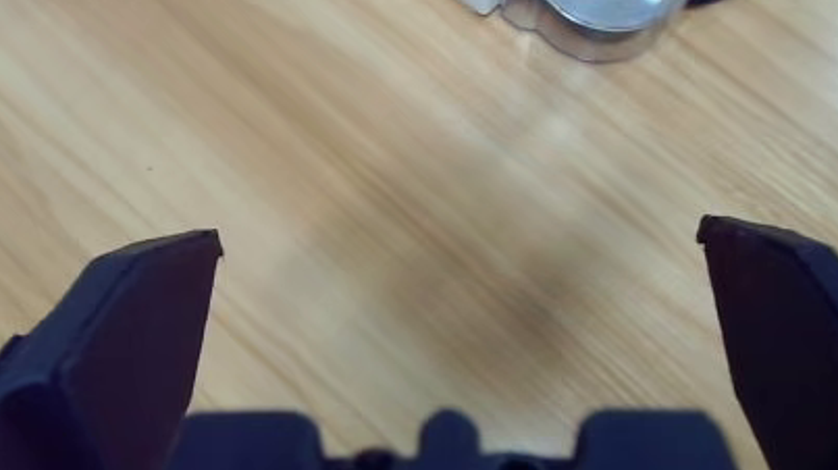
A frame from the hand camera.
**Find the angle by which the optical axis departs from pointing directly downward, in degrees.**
Approximately 16°

